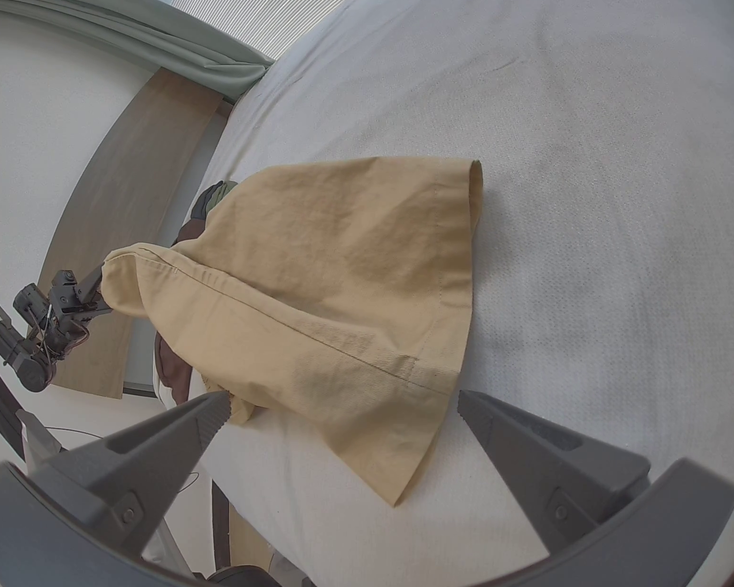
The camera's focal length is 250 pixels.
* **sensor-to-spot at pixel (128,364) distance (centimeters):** 63
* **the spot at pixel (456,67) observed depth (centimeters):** 17
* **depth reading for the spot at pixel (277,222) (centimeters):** 18
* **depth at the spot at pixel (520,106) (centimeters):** 13
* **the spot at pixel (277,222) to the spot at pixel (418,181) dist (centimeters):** 11
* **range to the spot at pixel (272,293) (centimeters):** 18
